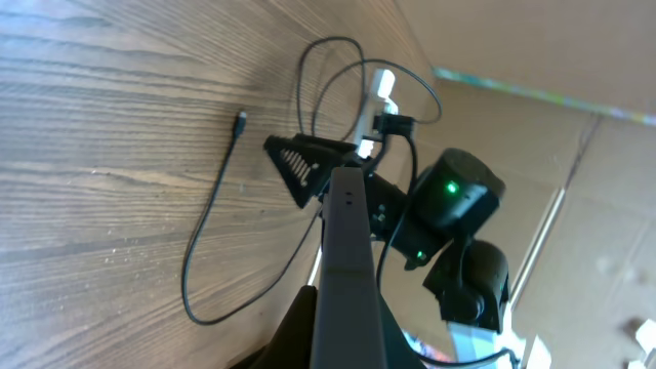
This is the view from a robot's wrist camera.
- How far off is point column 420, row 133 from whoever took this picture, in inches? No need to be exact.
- Point column 420, row 133 sits about 43 in away.
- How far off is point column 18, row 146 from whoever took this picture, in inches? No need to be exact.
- Point column 18, row 146 sits about 9 in away.
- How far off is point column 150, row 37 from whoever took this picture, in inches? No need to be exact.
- Point column 150, row 37 sits about 11 in away.
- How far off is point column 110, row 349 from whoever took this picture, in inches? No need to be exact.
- Point column 110, row 349 sits about 14 in away.
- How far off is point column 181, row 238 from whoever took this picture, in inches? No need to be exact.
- Point column 181, row 238 sits about 16 in away.
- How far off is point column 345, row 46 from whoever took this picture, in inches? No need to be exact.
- Point column 345, row 46 sits about 22 in away.
